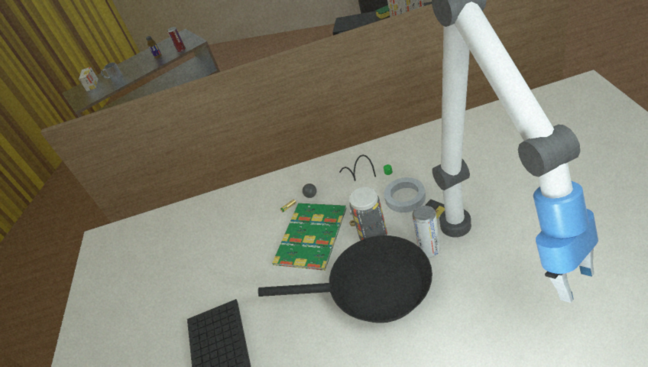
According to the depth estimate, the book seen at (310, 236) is 1330 mm from the camera.
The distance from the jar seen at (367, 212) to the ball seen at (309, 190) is 287 mm.
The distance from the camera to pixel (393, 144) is 1538 mm.
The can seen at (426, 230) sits 1131 mm from the camera.
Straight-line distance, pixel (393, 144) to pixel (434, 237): 458 mm.
